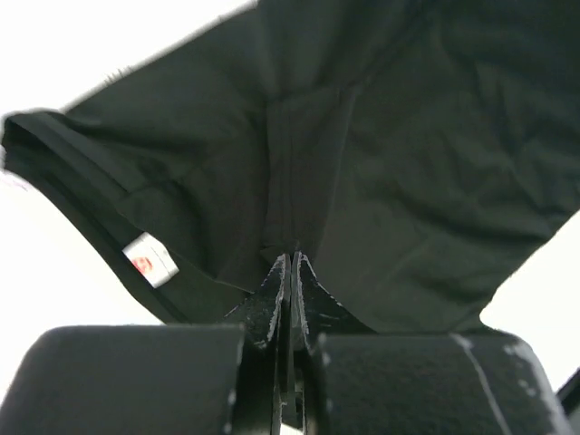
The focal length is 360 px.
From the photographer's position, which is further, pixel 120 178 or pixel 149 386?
pixel 120 178

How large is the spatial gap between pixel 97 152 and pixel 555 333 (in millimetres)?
453

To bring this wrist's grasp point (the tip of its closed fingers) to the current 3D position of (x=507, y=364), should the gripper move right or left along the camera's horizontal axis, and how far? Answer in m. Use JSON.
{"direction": "right", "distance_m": 0.021}

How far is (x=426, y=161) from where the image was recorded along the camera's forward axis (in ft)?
1.024

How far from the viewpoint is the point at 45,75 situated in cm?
22.7

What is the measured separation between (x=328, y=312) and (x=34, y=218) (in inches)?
8.88

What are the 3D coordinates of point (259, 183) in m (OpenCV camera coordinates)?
(-0.027, -0.027, 0.267)

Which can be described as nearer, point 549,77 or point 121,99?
point 121,99

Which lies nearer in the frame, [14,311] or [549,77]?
[14,311]

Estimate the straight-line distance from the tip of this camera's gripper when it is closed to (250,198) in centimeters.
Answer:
12.3

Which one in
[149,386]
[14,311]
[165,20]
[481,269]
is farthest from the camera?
[481,269]

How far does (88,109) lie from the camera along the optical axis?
23.3cm

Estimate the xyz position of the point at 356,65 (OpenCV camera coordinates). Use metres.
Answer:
(0.050, -0.125, 0.287)

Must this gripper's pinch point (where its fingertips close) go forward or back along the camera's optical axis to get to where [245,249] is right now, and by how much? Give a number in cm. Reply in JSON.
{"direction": "forward", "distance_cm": 10.9}

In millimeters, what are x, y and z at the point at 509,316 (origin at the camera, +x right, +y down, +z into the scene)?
(211, 96, 346)

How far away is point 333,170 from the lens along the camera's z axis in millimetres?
279

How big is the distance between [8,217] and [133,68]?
12.6cm

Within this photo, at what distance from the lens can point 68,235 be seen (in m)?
0.233

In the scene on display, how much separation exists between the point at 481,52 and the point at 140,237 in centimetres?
33.6

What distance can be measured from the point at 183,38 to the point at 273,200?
0.132 metres

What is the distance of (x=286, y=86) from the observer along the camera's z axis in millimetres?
270

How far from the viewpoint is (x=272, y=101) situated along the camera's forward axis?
0.267 meters

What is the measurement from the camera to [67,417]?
0.029 metres

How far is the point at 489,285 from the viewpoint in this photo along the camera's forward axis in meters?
0.338

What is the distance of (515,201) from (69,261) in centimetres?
38.2

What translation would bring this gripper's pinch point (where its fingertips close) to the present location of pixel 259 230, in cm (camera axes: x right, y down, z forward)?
(-2.5, -1.0, 11.5)

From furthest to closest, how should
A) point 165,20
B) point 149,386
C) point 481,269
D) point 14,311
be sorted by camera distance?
point 481,269, point 165,20, point 14,311, point 149,386
